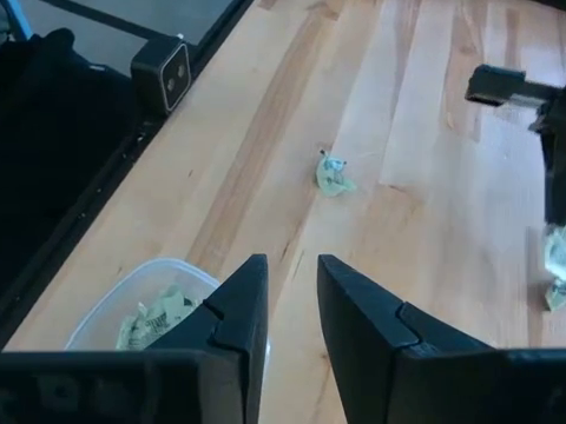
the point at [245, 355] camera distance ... 0.058 m
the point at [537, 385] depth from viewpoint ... 0.038 m
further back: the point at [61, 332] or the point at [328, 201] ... the point at [328, 201]
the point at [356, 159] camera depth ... 0.341 m
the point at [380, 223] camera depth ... 0.311 m
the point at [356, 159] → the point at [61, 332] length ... 0.258 m
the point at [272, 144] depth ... 0.332 m
